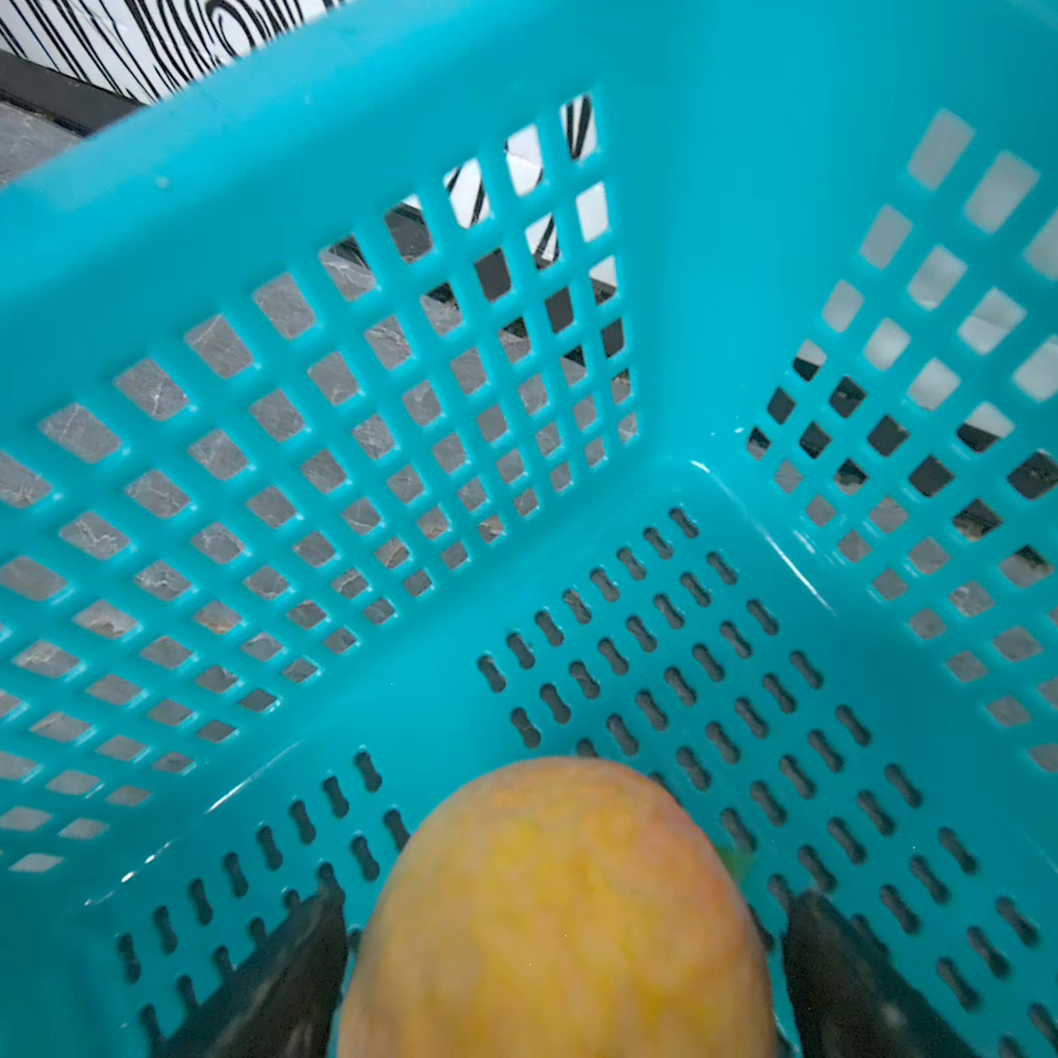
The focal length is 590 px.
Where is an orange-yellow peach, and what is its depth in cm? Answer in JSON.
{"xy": [560, 918], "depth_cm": 7.6}
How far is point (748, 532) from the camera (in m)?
0.156
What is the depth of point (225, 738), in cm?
14.0
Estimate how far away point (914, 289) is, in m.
0.099
